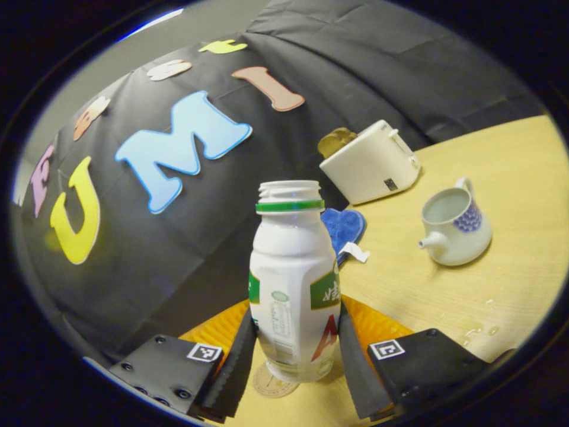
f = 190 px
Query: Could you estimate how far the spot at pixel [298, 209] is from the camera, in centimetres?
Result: 9.4 centimetres
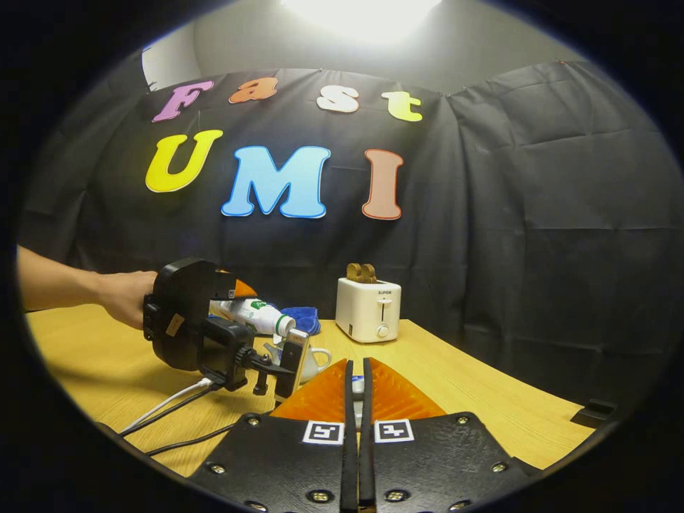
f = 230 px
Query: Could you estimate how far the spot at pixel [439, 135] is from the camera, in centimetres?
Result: 80.2 centimetres
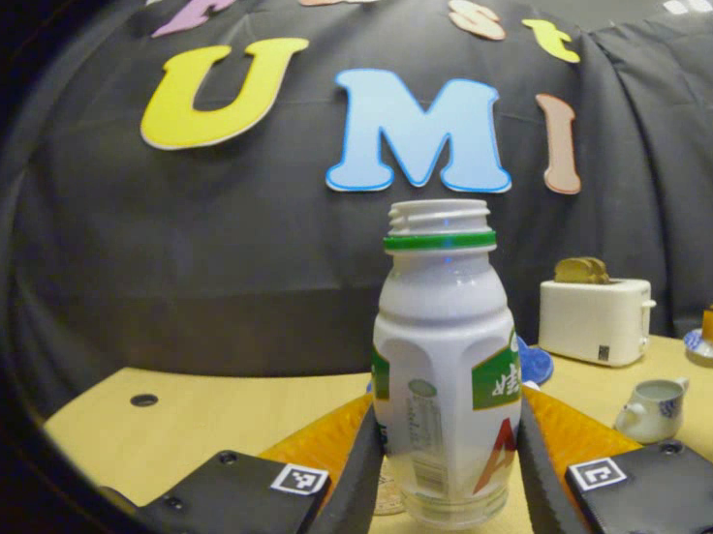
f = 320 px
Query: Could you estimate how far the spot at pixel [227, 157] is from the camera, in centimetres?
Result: 50.5 centimetres
